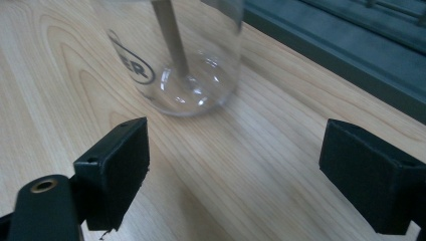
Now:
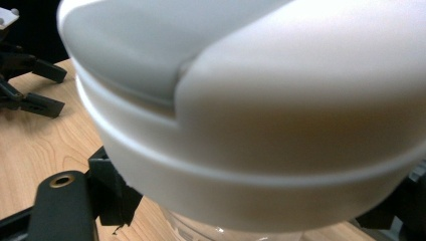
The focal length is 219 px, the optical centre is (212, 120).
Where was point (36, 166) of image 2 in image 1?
[14, 21]
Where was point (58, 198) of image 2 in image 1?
on the gripper
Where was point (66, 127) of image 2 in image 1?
out of view
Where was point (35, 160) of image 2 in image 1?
[13, 17]
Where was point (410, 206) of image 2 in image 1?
out of view
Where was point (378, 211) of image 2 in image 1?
out of view
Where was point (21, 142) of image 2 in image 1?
[0, 3]
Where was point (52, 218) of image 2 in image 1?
on the gripper
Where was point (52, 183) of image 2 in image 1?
on the gripper
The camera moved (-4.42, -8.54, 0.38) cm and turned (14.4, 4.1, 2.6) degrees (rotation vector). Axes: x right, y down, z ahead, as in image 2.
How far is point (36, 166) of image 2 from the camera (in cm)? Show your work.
In image 1: (14, 21)
Lens distortion: small
Corrected for the turn = (14, 21) rotated by (-14.4, -4.1, -2.6) degrees = (-3, 86)
Parallax in y = 86 - 166 = -80 px
Pixels from centre = 86 - 120 = -34 px
Depth = (focal length · move down - pixels from centre · move ahead) / parallax = (219 · (-8.54) - (-34) · 0.38) / (-80) = (-1870.26 - (-12.92)) / (-80) = -1857.34 / (-80) = 23.2 cm
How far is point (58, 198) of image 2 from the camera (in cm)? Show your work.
In image 1: it moves with the camera, so can't triangulate
Depth ≈ 6.0 cm
